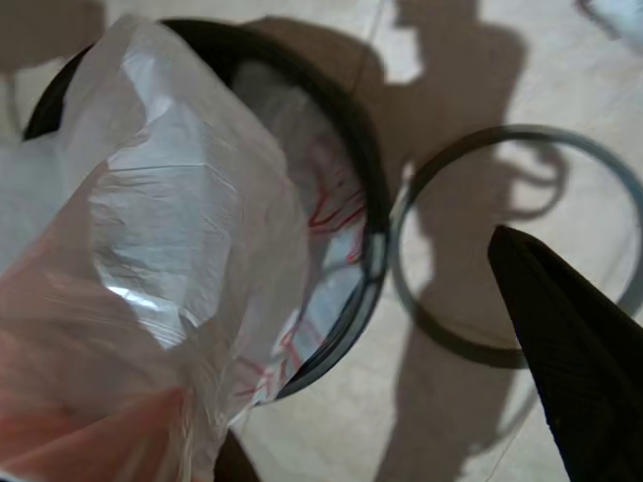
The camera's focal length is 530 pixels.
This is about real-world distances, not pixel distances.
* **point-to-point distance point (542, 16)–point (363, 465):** 55.6 cm.
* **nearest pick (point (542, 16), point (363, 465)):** Point (542, 16).
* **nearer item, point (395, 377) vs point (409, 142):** Point (409, 142).
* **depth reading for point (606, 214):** 54.1 cm.
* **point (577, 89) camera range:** 51.3 cm.
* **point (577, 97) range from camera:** 51.5 cm.
